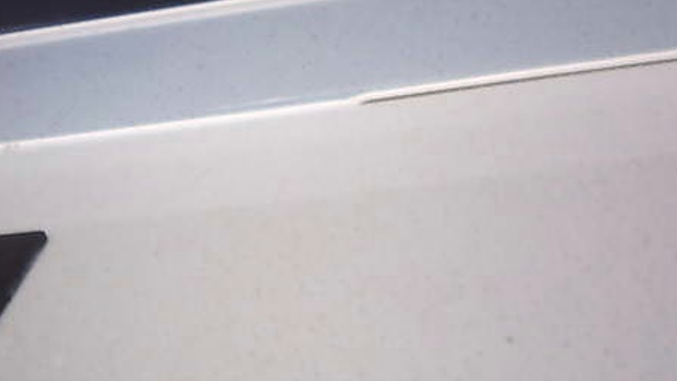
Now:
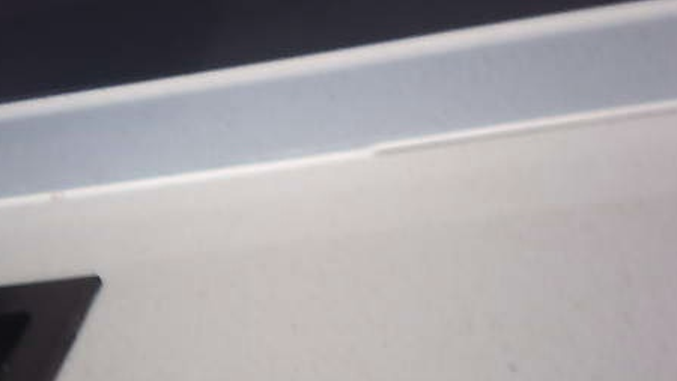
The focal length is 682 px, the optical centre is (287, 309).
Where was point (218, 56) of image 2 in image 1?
out of view
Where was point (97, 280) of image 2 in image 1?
[41, 236]
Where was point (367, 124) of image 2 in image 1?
[354, 68]
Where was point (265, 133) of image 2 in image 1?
[240, 77]
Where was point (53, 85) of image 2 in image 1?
[5, 21]
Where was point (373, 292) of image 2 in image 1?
[352, 252]
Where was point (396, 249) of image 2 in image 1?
[380, 205]
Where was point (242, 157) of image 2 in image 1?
[215, 105]
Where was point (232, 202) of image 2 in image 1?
[201, 154]
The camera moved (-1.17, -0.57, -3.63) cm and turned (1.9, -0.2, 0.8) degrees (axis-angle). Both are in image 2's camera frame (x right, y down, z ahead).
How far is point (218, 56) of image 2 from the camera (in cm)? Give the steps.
Same point in image 1: out of view, so can't triangulate
Depth ≈ 38.8 cm
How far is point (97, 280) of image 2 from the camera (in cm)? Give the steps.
Same point in image 1: (41, 236)
Lens distortion: small
Without the rotation = (41, 236) rotated by (-1.9, 0.2, -0.8) degrees = (44, 262)
Shift in x = 44 − 97 = -53 px
Pixels from centre = 44 − 287 = -243 px
Depth = (focal length × move right − pixels from centre × move ahead) ÷ shift = (682 × (-1.17) − (-243) × (-3.63)) ÷ (-53) = (-797.94 − 882.09) ÷ (-53) = -1680.03 ÷ (-53) = 31.7 cm
